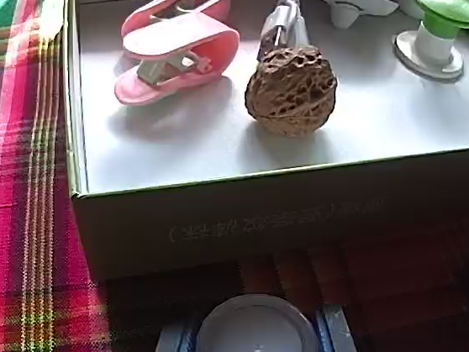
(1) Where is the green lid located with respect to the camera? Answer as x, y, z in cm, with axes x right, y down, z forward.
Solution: (8.1, -7.6, 19.6)
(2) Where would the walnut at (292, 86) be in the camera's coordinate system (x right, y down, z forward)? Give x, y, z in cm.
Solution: (1.2, -3.2, 15.8)
